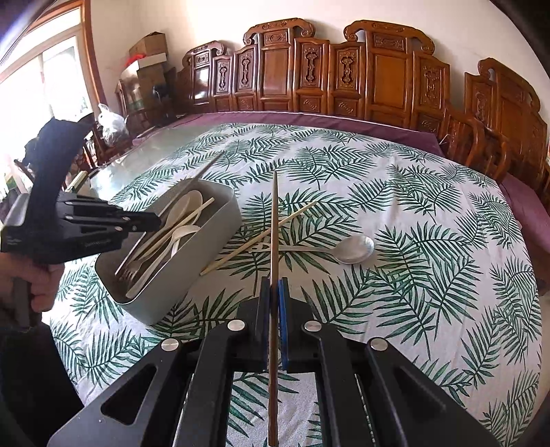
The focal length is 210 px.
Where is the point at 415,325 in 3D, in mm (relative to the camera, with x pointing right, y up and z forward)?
(148, -97, 170)

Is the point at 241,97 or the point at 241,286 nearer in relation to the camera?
the point at 241,286

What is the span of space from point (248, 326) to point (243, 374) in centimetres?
12.9

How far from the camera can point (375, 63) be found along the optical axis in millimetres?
767

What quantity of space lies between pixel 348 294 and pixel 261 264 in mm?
106

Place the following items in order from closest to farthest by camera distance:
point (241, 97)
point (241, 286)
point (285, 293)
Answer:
point (285, 293)
point (241, 286)
point (241, 97)

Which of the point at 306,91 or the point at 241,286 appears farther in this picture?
the point at 306,91

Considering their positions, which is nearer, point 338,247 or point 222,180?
point 338,247

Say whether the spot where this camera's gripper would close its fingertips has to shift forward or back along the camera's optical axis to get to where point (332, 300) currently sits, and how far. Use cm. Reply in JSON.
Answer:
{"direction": "forward", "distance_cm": 7.8}

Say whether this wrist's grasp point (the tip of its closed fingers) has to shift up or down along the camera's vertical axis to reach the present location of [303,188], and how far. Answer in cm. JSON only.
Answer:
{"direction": "up", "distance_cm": 11.0}

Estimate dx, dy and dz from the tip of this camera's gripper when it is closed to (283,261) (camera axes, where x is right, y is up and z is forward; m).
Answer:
(0.010, 0.002, 0.122)

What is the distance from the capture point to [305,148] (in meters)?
0.47

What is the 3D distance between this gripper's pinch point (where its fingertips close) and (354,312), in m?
0.11

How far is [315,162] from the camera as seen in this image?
1.361 feet

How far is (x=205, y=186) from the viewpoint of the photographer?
1.013ft

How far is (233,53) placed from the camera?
1.11 m

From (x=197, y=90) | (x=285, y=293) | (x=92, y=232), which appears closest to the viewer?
(x=285, y=293)

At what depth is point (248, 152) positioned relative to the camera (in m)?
0.48

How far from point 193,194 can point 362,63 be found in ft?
3.81

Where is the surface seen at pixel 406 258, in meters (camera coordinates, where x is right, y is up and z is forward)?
(0.168, -0.033, 0.229)

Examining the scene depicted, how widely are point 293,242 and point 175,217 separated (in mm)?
182

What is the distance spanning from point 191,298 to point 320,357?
20.2 cm

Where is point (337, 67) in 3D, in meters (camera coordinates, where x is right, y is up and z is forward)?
(0.361, 0.928, 0.888)

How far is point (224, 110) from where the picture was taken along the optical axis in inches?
55.37

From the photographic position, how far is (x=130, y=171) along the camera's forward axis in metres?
0.55

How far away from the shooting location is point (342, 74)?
0.90 metres

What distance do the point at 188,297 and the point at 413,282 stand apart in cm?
26.5
